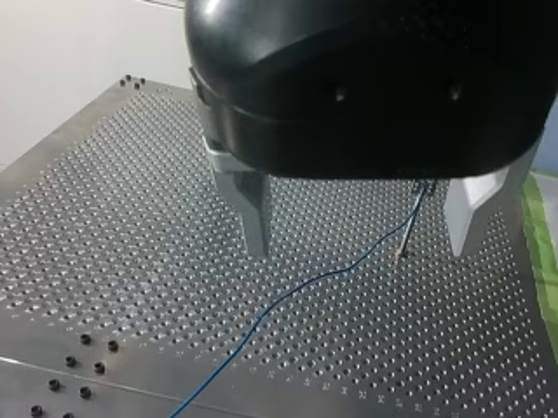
How far is the surface at column 140, row 295 from me, looking through this camera?
63.2cm

I'd like the distance from the camera to the thin post at column 410, row 229.
73.8cm

how far away is the surface at column 351, row 389 from the camera in this shot
55.5cm

Can you tell how far the surface at column 356, row 384 is from the camera?
56.2cm

From the camera, how far is the surface at column 164, row 281?
65.7cm

What's the camera depth reading for the surface at column 82, row 180?
81.0cm

Distance, the thin post at column 410, row 229 to the surface at column 356, row 384?
26.0cm

Work out how far the surface at column 363, row 399 is from the camera's viewpoint.
54.6cm

